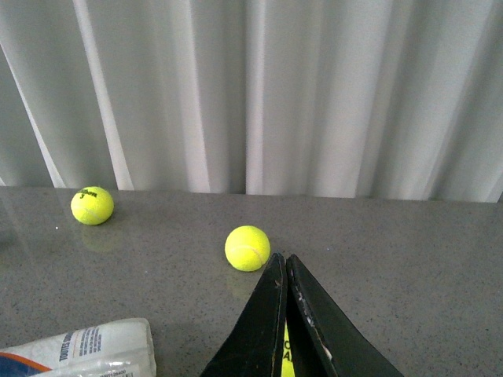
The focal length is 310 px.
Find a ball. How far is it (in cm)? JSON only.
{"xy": [247, 243], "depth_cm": 45.2}
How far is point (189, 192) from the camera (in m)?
0.69
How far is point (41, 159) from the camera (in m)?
0.69
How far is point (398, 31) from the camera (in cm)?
52.2
